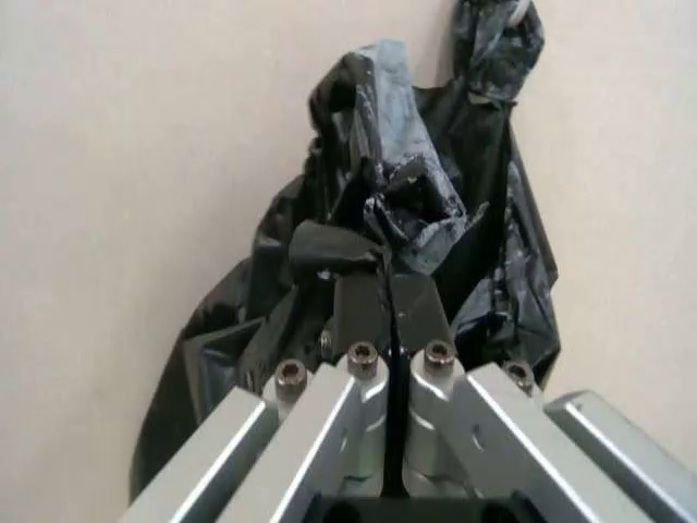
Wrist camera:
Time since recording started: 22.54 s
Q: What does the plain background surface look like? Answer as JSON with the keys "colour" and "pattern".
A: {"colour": "beige", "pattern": "plain"}
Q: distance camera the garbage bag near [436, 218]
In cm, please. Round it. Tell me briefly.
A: It's 15 cm away.
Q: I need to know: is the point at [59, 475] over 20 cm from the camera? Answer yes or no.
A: Yes
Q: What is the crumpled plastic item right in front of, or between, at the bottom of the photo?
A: It is at the tips of the gripper's fingers.
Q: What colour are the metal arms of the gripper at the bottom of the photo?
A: The metal arms are silver.
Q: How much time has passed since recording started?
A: 22.54 s
